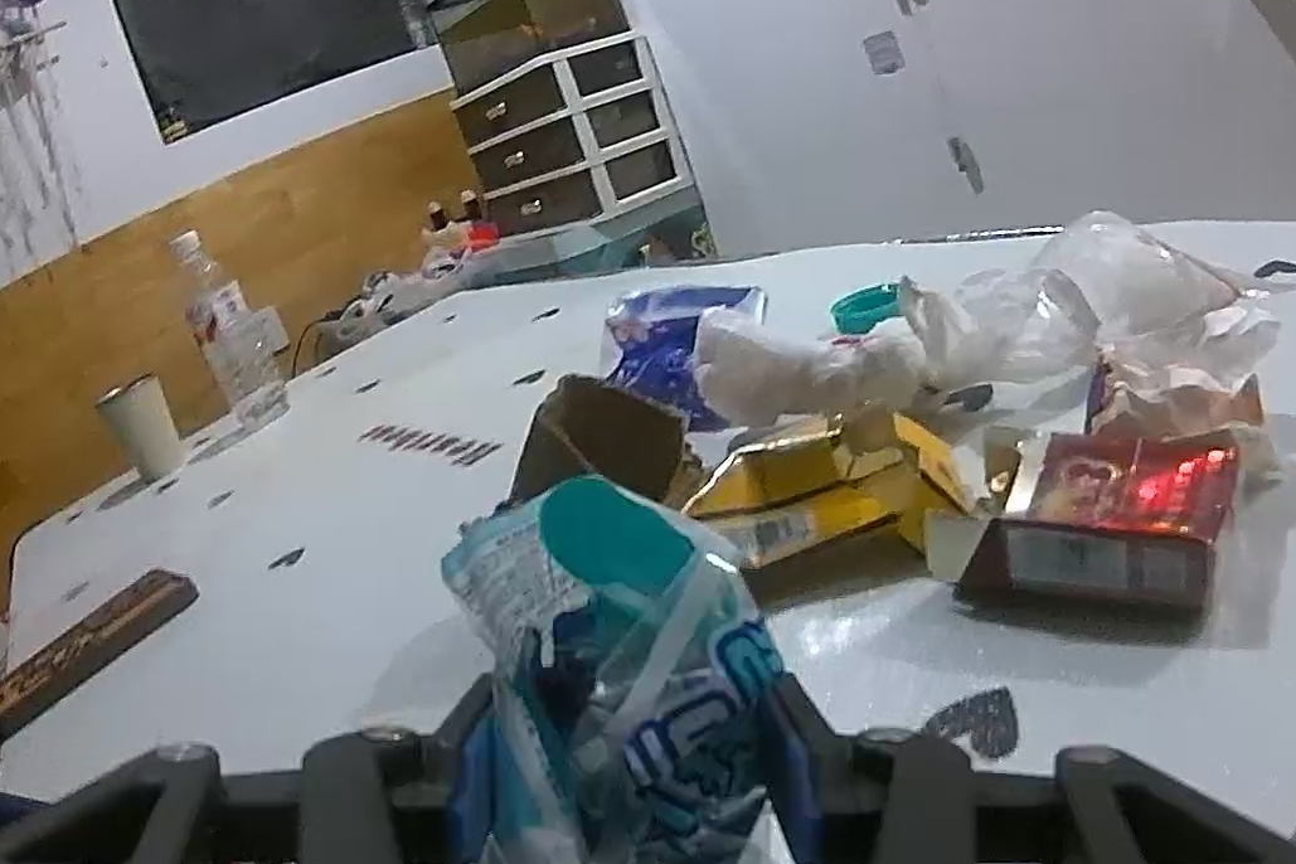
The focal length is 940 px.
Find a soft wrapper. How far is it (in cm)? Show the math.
Location: (624, 723)
Edge pixels: (486, 713), (761, 702)
Size in the image = √((761 - 486)² + (713 - 702)²) = 275 px
Physical size ≈ 3.7 cm
Depth = focal length · physical size / size in the image = 940 · 3.7 / 275 = 12.6 cm
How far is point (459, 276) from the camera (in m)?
1.608
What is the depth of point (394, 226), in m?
1.823
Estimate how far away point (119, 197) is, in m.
1.511
